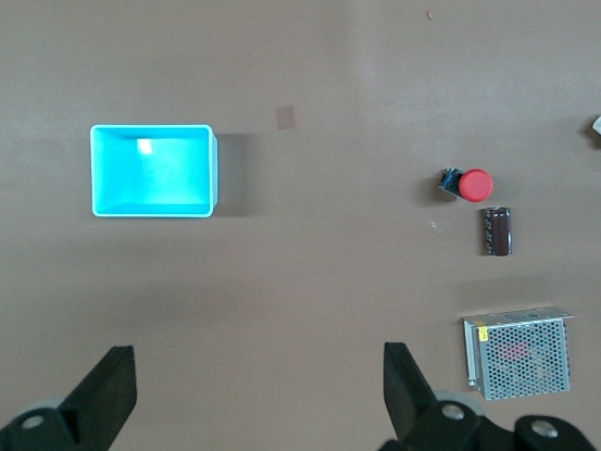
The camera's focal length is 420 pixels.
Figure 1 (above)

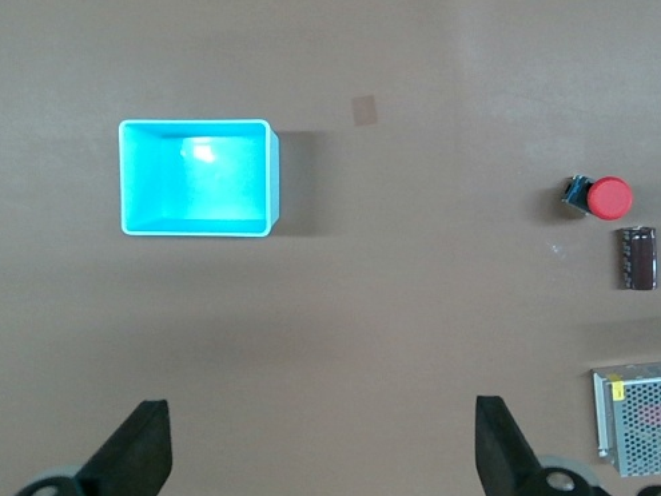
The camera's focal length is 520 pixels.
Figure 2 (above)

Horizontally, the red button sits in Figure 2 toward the right.
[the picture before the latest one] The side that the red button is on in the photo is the right.
